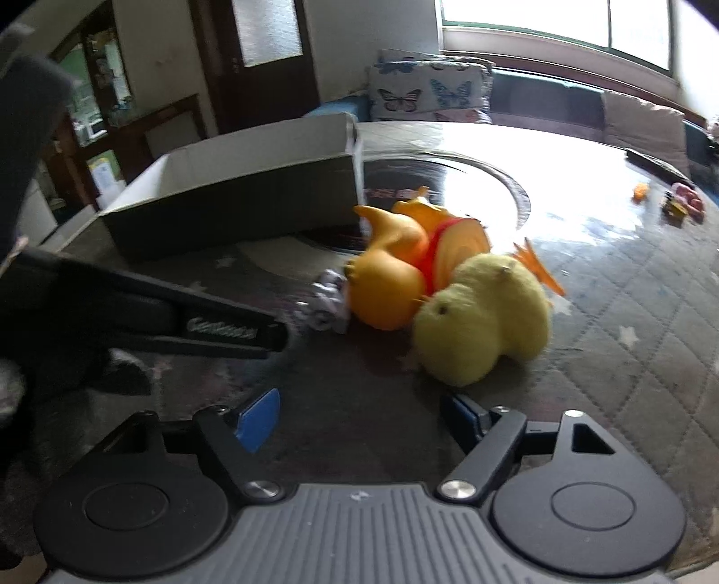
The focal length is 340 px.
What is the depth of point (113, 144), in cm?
148.9
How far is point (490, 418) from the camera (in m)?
0.10
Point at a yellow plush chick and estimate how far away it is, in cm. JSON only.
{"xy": [493, 311], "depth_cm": 14.8}
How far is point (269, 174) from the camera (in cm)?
24.9
